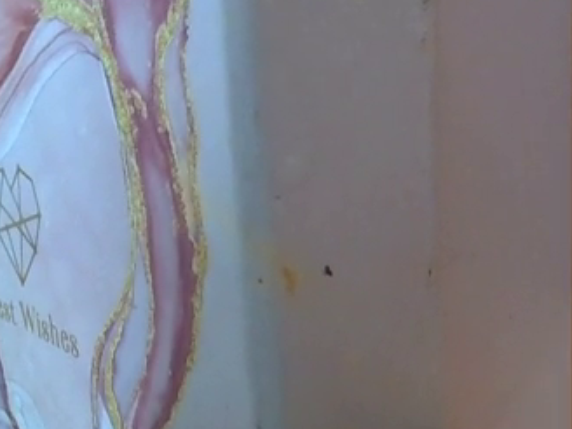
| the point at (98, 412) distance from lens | 109 millimeters |
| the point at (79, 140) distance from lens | 100 millimeters |
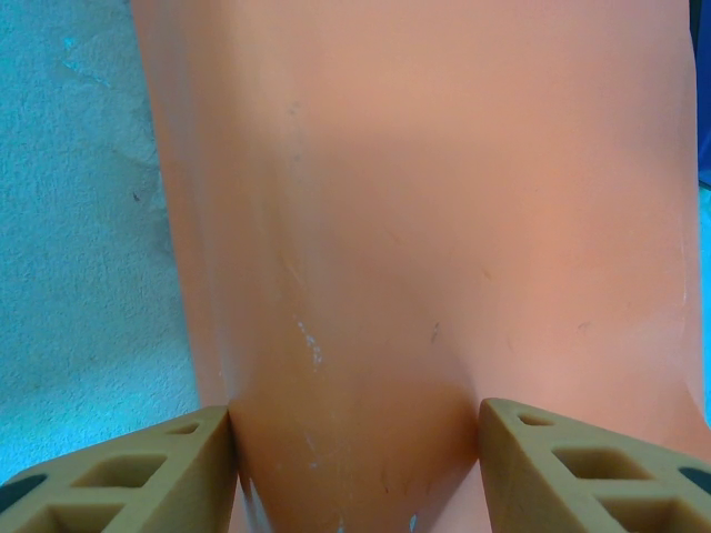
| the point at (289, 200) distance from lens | 68 millimeters |
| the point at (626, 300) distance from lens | 123 millimeters |
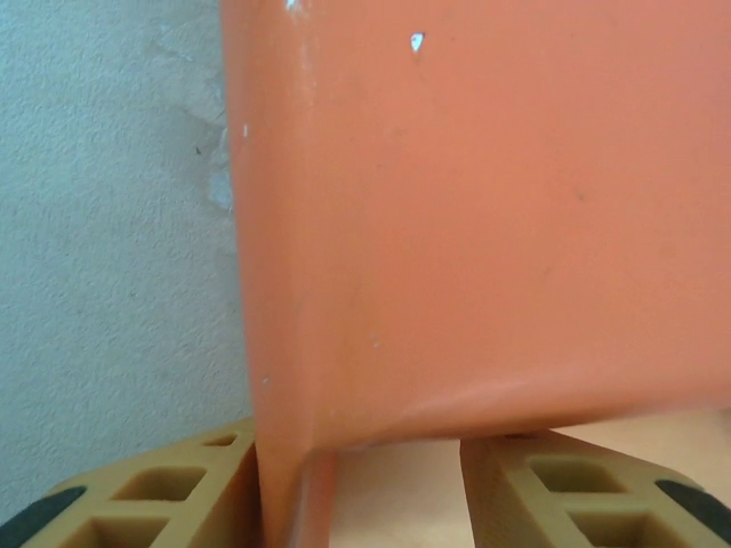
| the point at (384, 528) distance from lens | 117 millimeters |
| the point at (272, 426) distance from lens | 62 millimeters |
